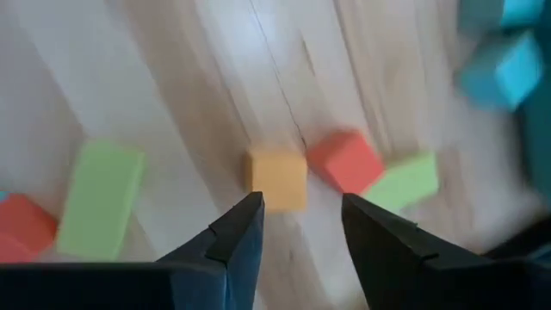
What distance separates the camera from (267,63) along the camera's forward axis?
163 mm

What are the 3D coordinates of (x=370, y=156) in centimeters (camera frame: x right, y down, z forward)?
(5.2, -0.1, 15.7)

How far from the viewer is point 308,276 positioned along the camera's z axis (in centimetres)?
19.8

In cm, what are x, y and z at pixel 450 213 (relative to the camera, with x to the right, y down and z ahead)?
(13.4, 4.3, 21.6)

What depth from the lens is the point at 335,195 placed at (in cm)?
19.0

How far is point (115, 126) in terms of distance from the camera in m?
0.15

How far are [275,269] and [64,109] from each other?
0.515 feet

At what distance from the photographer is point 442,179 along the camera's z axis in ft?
0.68

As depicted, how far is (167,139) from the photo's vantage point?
0.521 ft

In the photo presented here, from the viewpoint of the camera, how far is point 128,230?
6.45 inches

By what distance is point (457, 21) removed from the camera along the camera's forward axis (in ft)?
0.60

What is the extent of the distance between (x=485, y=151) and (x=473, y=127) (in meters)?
0.02

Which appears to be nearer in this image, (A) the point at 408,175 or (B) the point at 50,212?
(B) the point at 50,212

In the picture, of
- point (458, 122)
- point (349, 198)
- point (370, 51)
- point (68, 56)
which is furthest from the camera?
point (458, 122)

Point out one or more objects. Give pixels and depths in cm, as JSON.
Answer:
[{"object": "orange cube", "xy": [277, 179], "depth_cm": 14.7}, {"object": "green bar", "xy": [405, 182], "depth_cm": 18.2}, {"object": "red cube", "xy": [344, 161], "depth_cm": 15.3}]

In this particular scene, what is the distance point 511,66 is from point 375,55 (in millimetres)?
80

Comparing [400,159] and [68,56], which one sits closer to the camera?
[68,56]

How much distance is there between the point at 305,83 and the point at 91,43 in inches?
4.60
